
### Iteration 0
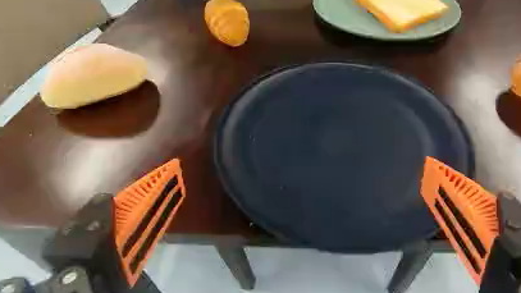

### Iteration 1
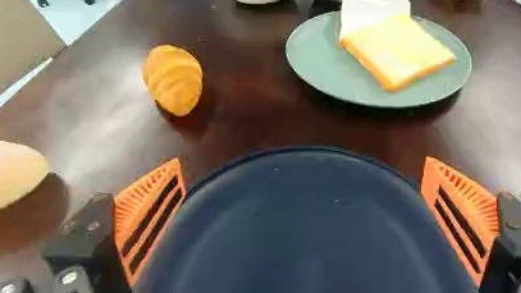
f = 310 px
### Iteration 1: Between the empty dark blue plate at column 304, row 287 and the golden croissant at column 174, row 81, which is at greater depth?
My answer is the golden croissant.

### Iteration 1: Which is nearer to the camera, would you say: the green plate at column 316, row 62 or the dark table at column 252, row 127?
The dark table, I think.

